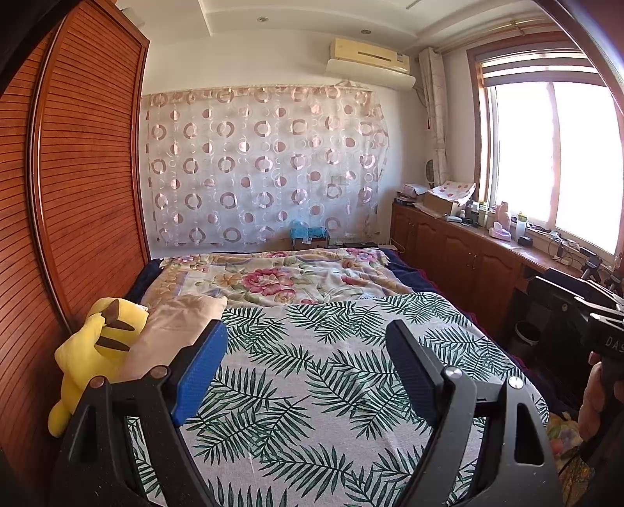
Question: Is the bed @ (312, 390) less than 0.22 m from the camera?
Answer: No.

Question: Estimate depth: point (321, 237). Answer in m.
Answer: 2.05 m.

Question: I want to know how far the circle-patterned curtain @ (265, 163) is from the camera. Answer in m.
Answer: 1.90 m.

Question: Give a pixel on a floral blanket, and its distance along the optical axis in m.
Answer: (280, 279), 1.20 m

